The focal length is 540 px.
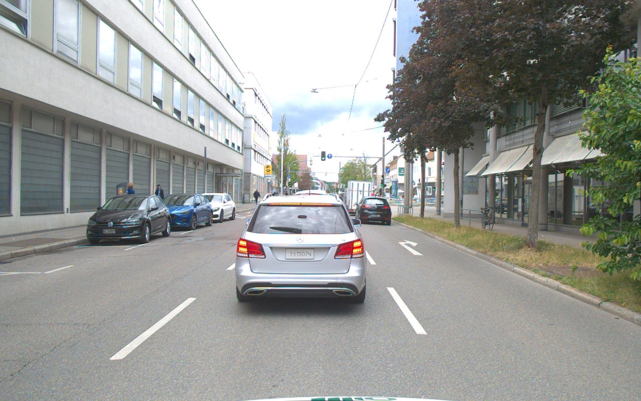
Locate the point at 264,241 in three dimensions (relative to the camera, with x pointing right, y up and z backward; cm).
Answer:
(-77, -53, -677)

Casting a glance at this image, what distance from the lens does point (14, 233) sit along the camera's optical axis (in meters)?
16.9

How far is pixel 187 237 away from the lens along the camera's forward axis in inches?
759

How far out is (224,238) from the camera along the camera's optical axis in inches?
734

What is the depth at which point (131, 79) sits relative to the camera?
81.4 feet

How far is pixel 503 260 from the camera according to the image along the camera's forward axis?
507 inches

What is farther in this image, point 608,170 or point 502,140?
point 502,140

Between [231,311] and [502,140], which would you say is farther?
[502,140]

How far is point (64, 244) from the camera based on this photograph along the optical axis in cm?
1535

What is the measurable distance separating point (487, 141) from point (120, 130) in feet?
73.8

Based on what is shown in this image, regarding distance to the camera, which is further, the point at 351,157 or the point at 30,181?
the point at 351,157

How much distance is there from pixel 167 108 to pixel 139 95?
460cm

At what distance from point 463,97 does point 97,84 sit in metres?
14.0

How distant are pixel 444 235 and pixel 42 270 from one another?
13.4 metres

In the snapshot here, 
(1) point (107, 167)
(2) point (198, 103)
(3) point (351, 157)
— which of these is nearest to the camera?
(1) point (107, 167)

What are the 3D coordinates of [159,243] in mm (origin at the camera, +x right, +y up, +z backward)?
(-5232, -1386, -16923)

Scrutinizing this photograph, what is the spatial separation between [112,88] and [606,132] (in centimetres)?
1959

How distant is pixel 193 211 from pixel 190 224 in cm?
59

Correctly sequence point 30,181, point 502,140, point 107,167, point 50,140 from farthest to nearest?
point 502,140
point 107,167
point 50,140
point 30,181

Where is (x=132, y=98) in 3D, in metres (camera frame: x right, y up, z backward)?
(-8.79, 4.27, -24.47)

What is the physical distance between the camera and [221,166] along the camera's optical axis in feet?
167

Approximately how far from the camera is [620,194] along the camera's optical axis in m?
8.08

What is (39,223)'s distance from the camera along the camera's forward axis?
18349mm
